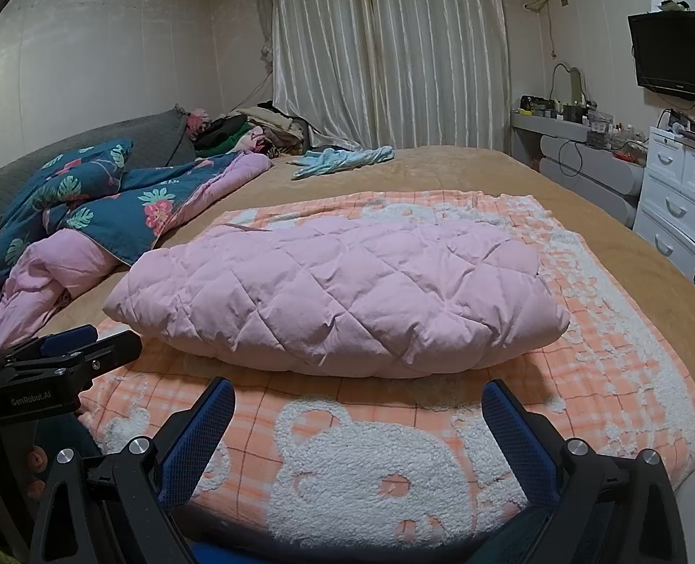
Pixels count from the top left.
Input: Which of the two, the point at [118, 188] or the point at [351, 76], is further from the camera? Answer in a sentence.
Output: The more distant is the point at [351, 76].
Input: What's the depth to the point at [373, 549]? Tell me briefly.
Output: Roughly 19.9 cm.
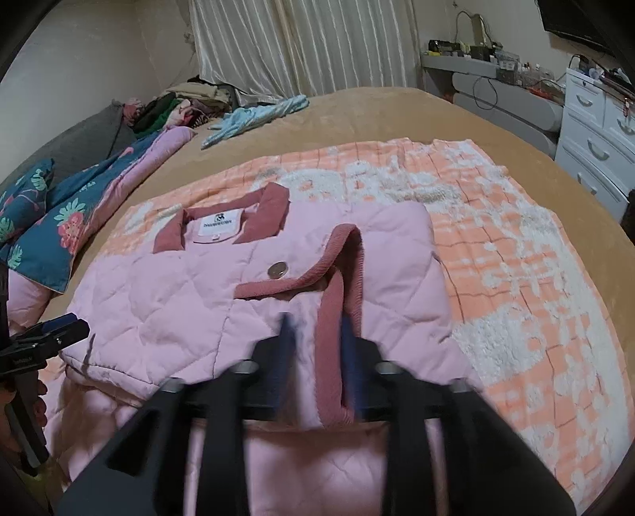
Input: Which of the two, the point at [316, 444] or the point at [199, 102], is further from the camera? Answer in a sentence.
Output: The more distant is the point at [199, 102].
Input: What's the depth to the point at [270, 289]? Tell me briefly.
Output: Roughly 16.6 cm.
